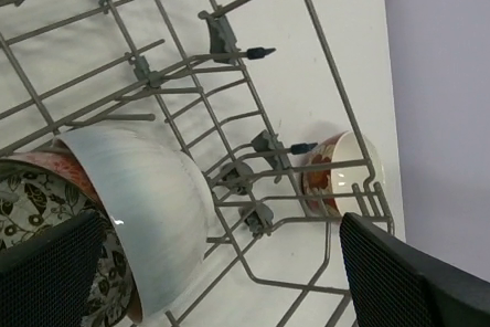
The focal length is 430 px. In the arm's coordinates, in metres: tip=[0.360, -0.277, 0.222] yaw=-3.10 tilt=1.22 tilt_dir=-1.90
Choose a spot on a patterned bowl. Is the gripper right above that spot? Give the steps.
Patterned bowl: pixel (7, 199)
Spot straight below the gripper: (122, 225)
Offset right in the picture ≈ -0.018 m
Offset up in the picture ≈ 0.018 m
Picture right, in the arm's axes = (cos(yaw), sin(yaw)) = (cos(-3.10), sin(-3.10)) = (-0.999, -0.042)
Picture up, in the arm's axes = (-sin(yaw), cos(yaw)) = (0.042, -0.999)
Move = offset right * picture right + offset up * picture up = -0.018 * (-0.999, -0.042) + 0.018 * (0.042, -0.999) = (0.019, -0.017) m
Target = tip + move = (0.360, -0.277) + (0.019, -0.017) = (0.379, -0.294) m
Length of the move = sqrt(0.019^2 + (-0.017)^2) = 0.025 m
Lined up (within 0.02 m)? 0.025 >= 0.02, so no
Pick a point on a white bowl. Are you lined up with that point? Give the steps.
White bowl: pixel (153, 192)
Spot straight below the gripper: (122, 225)
Offset right in the picture ≈ 0.016 m
Offset up in the picture ≈ 0.016 m
Picture right, in the arm's axes = (cos(yaw), sin(yaw)) = (cos(-3.10), sin(-3.10)) = (-0.999, -0.042)
Picture up, in the arm's axes = (-sin(yaw), cos(yaw)) = (0.042, -0.999)
Move = offset right * picture right + offset up * picture up = 0.016 * (-0.999, -0.042) + 0.016 * (0.042, -0.999) = (-0.015, -0.017) m
Target = tip + move = (0.360, -0.277) + (-0.015, -0.017) = (0.345, -0.294) m
Length of the move = sqrt((-0.015)^2 + (-0.017)^2) = 0.023 m
Lined up (within 0.02 m)? 0.023 >= 0.02, so no
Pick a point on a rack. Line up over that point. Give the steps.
Rack: pixel (236, 168)
Spot straight below the gripper: (122, 225)
Offset right in the picture ≈ 0.176 m
Offset up in the picture ≈ 0.064 m
Picture right, in the arm's axes = (cos(yaw), sin(yaw)) = (cos(-3.10), sin(-3.10)) = (-0.999, -0.042)
Picture up, in the arm's axes = (-sin(yaw), cos(yaw)) = (0.042, -0.999)
Move = offset right * picture right + offset up * picture up = 0.176 * (-0.999, -0.042) + 0.064 * (0.042, -0.999) = (-0.173, -0.071) m
Target = tip + move = (0.360, -0.277) + (-0.173, -0.071) = (0.187, -0.348) m
Length of the move = sqrt((-0.173)^2 + (-0.071)^2) = 0.187 m
Lined up before the move (within 0.02 m)? 0.187 >= 0.02, so no
